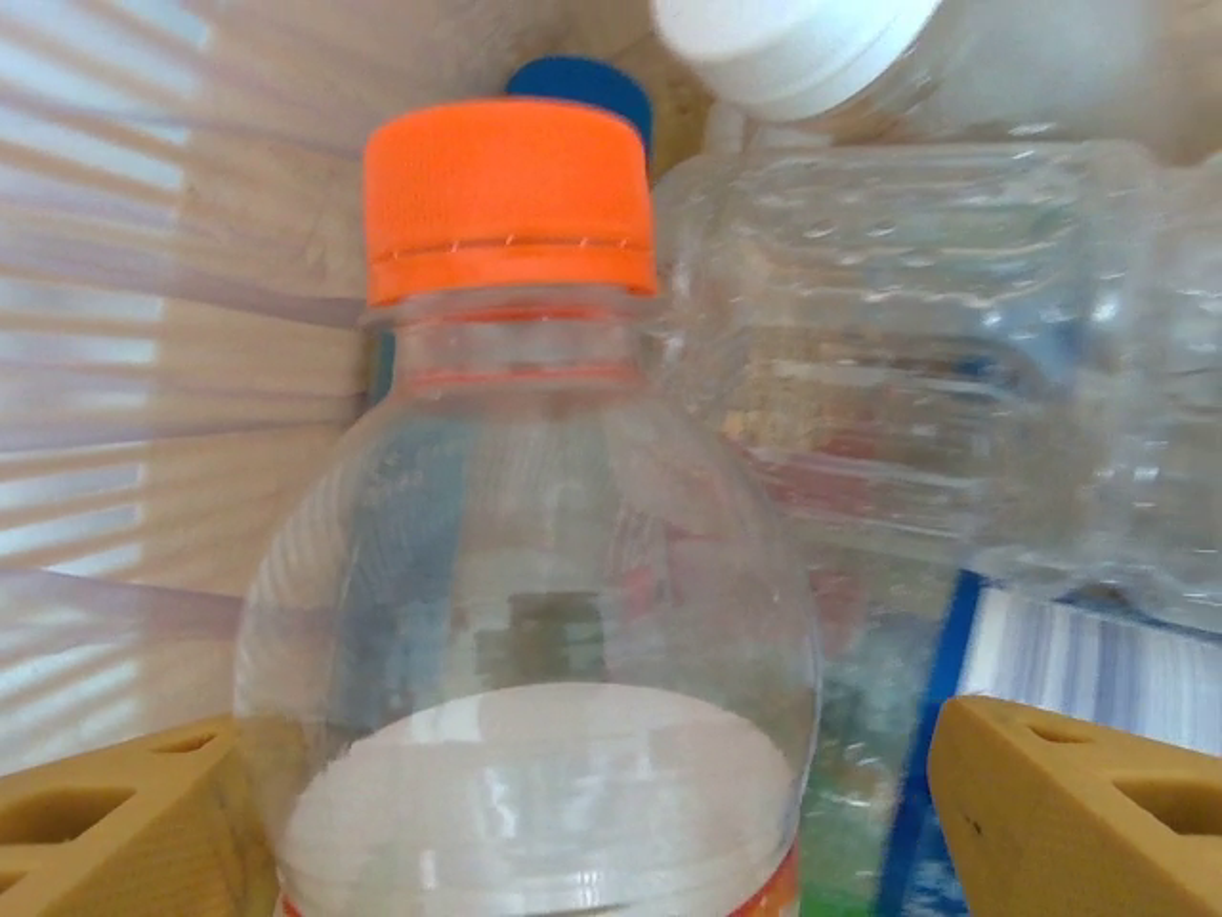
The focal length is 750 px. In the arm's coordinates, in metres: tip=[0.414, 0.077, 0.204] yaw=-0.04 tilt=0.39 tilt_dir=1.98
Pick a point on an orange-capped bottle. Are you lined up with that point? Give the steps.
Orange-capped bottle: at (526, 631)
Going straight down, the gripper lands at: (618, 739)
Offset right in the picture ≈ -0.004 m
Offset up in the picture ≈ 0.021 m
Picture right, in the arm's axes = (cos(yaw), sin(yaw)) = (cos(-0.04), sin(-0.04)) = (0.999, -0.040)
Picture up, in the arm's axes = (-sin(yaw), cos(yaw)) = (0.040, 0.999)
Move = offset right × picture right + offset up × picture up = -0.004 × (0.999, -0.040) + 0.021 × (0.040, 0.999) = (-0.003, 0.021) m
New position = tip + move = (0.414, 0.077) + (-0.003, 0.021) = (0.411, 0.098) m
Distance to move = √((-0.003)² + 0.021²) = 0.021 m
Lined up (within 0.02 m)? 0.021 ≥ 0.02, so no
